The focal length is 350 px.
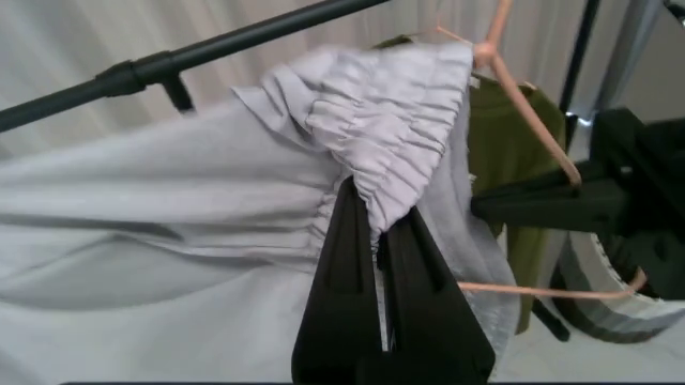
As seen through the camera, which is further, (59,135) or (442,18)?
(442,18)

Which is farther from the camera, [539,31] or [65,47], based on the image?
[539,31]

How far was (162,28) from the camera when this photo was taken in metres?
0.891

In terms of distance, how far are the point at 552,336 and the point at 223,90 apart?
129.1 cm

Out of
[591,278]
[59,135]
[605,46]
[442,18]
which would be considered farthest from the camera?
[605,46]

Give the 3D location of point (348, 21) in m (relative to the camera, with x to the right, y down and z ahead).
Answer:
(0.026, -0.532, 1.056)

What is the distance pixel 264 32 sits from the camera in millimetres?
426

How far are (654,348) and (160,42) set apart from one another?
5.591 feet

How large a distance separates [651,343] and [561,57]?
115.7cm

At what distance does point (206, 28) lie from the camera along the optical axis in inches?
36.59

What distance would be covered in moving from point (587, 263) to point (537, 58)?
1.033m

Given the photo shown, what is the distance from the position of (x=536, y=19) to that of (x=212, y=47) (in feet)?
4.569

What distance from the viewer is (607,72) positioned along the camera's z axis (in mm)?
1510

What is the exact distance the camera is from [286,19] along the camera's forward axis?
419 millimetres

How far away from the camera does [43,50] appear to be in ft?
2.725

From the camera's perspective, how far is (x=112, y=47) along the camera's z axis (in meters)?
0.880

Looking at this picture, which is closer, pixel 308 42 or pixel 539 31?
pixel 308 42

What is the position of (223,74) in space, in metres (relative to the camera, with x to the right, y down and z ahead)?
(-0.349, -0.364, 1.034)

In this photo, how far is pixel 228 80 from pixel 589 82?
1599mm

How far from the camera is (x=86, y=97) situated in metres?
0.396

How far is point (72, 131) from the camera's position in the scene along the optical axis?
980mm

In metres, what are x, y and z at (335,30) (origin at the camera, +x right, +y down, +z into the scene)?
(-0.013, -0.512, 1.067)

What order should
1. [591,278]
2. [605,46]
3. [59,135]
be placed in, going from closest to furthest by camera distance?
1. [591,278]
2. [59,135]
3. [605,46]
